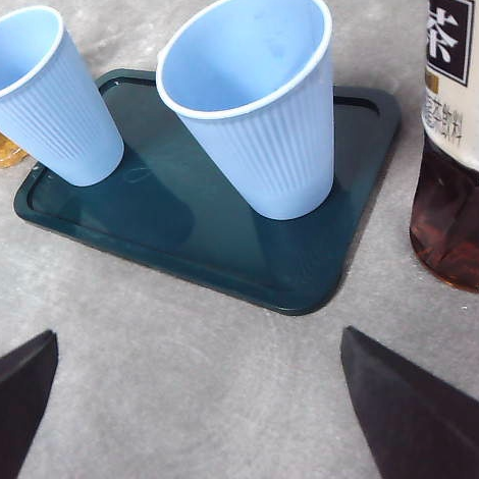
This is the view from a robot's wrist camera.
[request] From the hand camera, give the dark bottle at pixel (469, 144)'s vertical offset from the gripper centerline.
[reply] 4.6 cm up
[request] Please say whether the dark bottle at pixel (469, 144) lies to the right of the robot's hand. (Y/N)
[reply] Y
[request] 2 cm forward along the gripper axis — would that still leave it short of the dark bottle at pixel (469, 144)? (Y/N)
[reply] Y
